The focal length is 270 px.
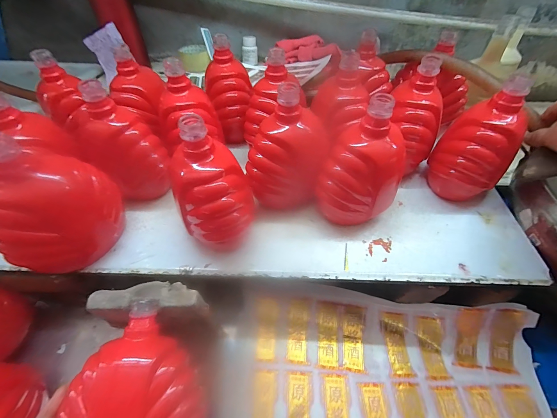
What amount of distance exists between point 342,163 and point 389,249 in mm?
133

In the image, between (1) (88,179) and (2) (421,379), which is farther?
(2) (421,379)

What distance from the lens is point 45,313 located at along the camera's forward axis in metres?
0.435

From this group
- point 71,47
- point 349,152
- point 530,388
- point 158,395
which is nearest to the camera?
point 158,395

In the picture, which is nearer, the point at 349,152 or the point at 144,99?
the point at 349,152

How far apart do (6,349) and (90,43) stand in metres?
0.616

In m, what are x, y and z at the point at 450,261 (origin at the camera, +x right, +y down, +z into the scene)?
(0.218, 0.066, 0.339)

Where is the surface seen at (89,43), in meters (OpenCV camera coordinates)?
(-0.424, -0.372, 0.602)

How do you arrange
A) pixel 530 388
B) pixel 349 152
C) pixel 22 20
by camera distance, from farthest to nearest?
pixel 22 20, pixel 530 388, pixel 349 152

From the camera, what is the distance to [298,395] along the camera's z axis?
1.172ft

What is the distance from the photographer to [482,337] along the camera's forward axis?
0.378 meters

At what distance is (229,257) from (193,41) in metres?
0.653

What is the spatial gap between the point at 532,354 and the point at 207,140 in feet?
1.720

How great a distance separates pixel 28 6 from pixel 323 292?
0.995 metres

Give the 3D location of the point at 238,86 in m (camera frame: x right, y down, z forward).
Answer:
(-0.067, -0.204, 0.449)

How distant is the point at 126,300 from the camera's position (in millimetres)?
293

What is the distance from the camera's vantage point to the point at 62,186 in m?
0.308

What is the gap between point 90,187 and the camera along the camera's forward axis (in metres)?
0.328

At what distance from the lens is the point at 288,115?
0.321 m

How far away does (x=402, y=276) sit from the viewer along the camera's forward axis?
0.328m

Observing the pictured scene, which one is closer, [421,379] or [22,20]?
[421,379]

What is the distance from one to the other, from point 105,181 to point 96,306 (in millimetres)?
152

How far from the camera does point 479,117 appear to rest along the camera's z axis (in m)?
0.340
